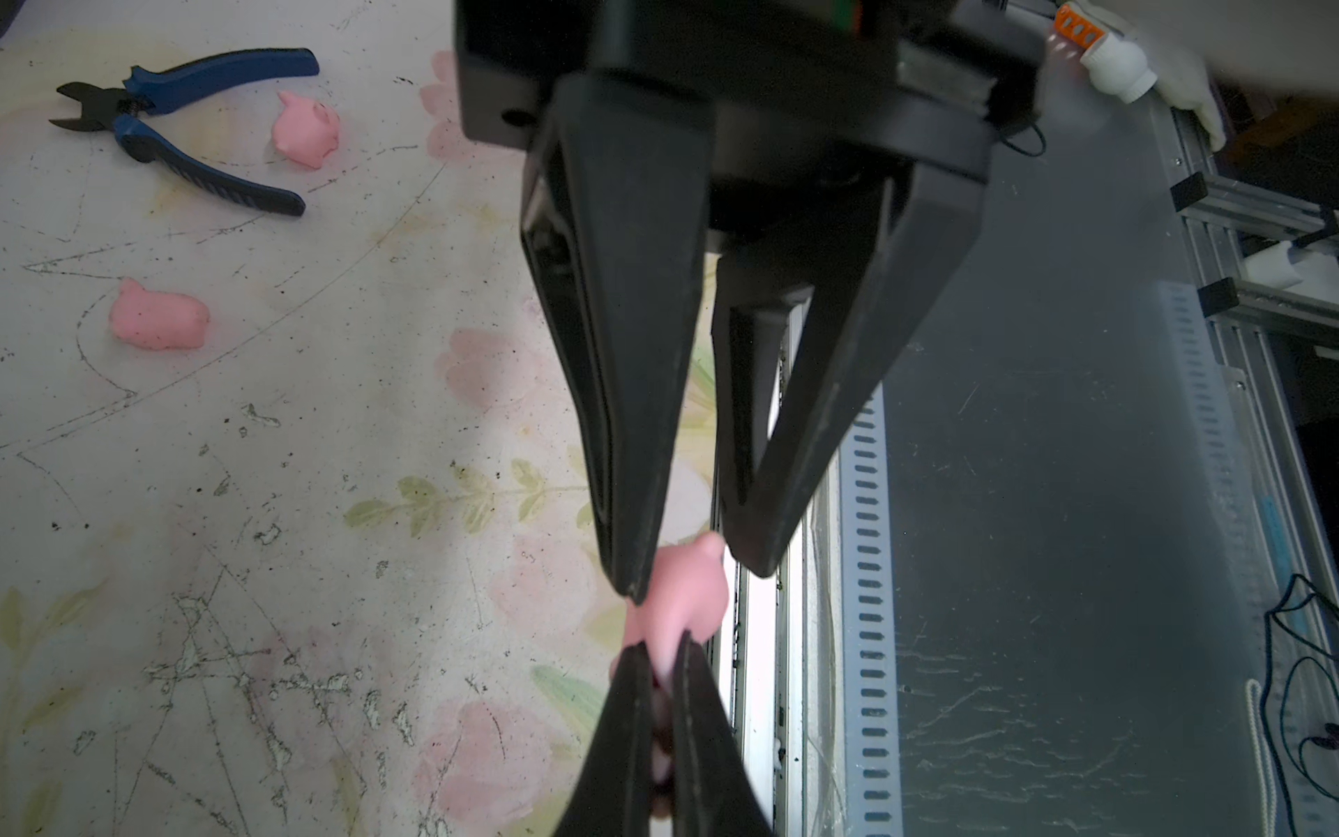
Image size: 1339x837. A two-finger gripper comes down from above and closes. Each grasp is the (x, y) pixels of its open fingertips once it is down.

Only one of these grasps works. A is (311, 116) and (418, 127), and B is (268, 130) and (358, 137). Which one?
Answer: B

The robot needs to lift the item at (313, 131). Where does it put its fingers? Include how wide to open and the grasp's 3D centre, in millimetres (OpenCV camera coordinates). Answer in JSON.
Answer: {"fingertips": [[267, 160], [360, 126]], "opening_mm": 64, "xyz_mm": [-243, -174, 331]}

